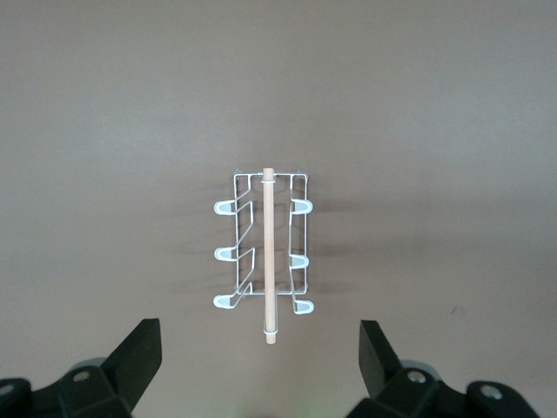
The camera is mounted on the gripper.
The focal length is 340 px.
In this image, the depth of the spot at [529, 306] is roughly 26.2 inches.
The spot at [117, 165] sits 24.3 inches from the camera.
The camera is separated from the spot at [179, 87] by 23.6 inches.
